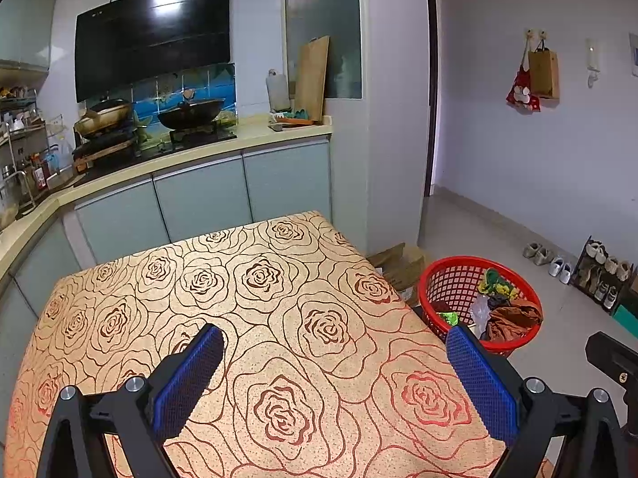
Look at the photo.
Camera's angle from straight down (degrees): 59
